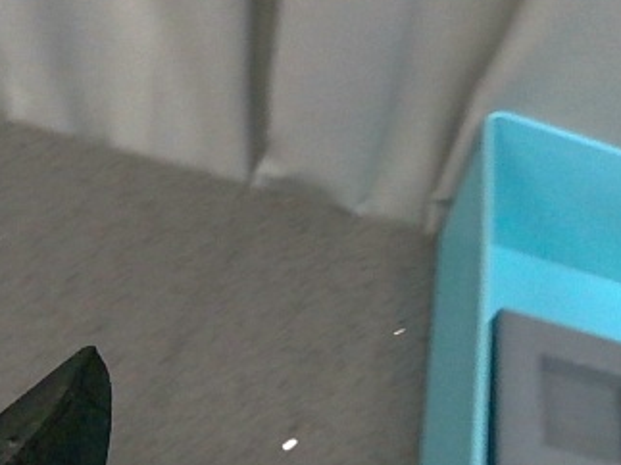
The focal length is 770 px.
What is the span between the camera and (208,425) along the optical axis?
39.1cm

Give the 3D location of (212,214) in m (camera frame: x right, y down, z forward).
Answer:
(-0.061, -0.012, 0.485)

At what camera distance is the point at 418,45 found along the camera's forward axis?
425mm

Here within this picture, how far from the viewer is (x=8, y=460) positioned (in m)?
0.08

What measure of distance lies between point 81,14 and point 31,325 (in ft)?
0.58

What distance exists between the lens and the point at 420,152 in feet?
1.59

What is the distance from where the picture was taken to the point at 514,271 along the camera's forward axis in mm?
506

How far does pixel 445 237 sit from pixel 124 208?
199 millimetres

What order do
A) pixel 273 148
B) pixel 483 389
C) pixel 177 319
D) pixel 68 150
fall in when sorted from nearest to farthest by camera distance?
pixel 483 389 < pixel 177 319 < pixel 273 148 < pixel 68 150

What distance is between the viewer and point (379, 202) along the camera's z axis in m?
0.51

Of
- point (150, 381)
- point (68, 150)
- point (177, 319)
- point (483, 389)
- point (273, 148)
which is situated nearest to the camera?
point (483, 389)

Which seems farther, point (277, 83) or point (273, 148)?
point (273, 148)

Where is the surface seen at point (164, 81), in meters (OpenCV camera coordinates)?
(-0.087, -0.090, 0.463)

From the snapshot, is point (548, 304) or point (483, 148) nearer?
point (483, 148)

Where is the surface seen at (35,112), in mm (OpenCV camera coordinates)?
(-173, -76, 494)

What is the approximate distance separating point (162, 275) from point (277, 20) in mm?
159

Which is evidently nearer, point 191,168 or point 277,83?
point 277,83

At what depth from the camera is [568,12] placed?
1.239ft

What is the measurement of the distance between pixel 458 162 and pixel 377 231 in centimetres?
7.3

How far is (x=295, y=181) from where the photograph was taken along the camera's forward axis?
18.97 inches

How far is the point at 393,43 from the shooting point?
0.41 m

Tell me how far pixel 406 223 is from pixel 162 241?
0.537 feet

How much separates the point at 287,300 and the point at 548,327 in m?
0.15
